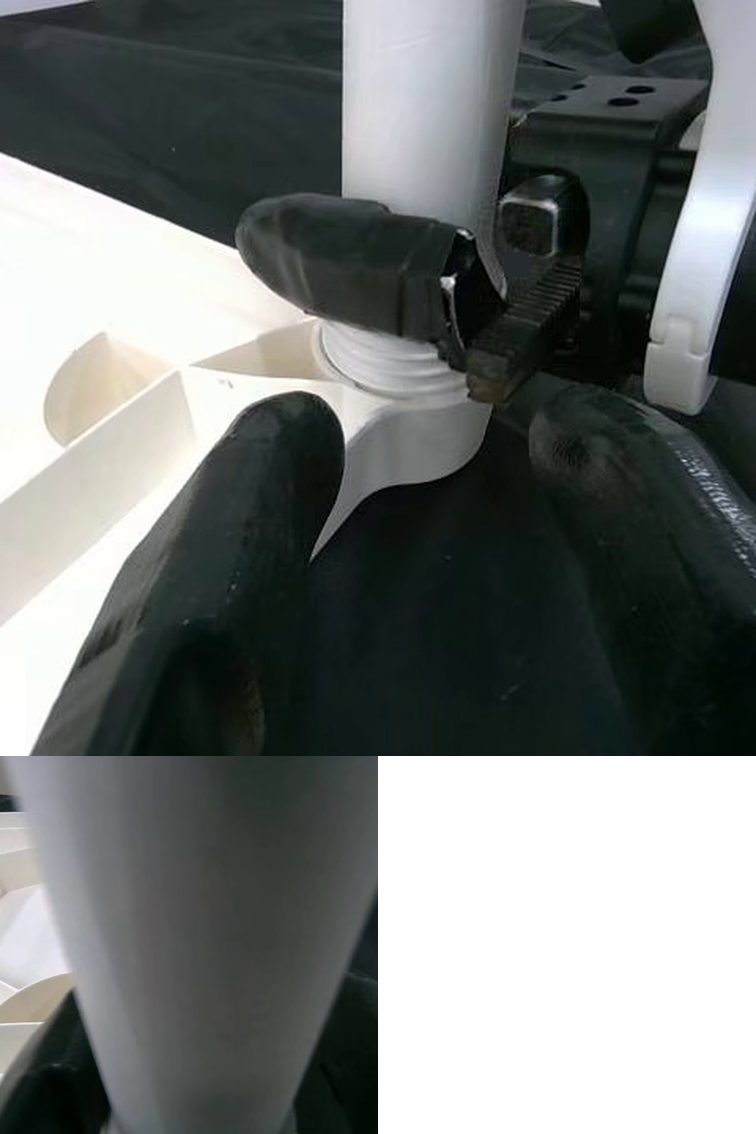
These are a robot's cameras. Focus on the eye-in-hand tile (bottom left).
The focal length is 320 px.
Along the viewing direction, how far away is the leg at pixel column 212, row 938?

47 mm

Along the viewing direction, how far away is the surface at column 177, row 991?

52 mm

Along the viewing direction, how far away is the surface at column 309, row 868?

44 mm

Along the viewing direction, how far away is the surface at column 194, row 777?

38 mm

Along the viewing direction, how far away is the surface at column 287, row 909?

46 mm

